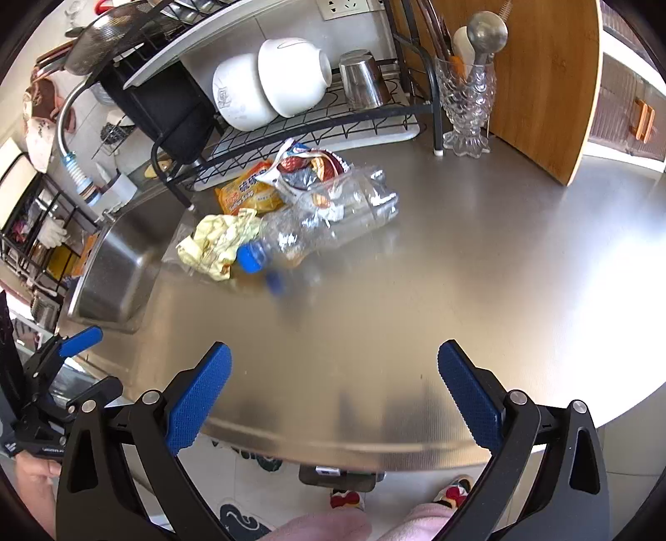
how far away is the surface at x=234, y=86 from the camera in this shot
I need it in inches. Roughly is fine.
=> Close to 11 in.
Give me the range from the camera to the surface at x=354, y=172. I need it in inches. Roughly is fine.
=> Somewhere near 9 in.
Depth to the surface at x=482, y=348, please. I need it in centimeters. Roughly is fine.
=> Approximately 17 cm.
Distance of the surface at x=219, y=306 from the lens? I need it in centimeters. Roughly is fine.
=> The surface at x=219, y=306 sits about 26 cm away.
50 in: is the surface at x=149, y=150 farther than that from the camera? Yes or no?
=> No
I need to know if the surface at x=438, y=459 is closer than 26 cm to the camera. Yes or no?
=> Yes
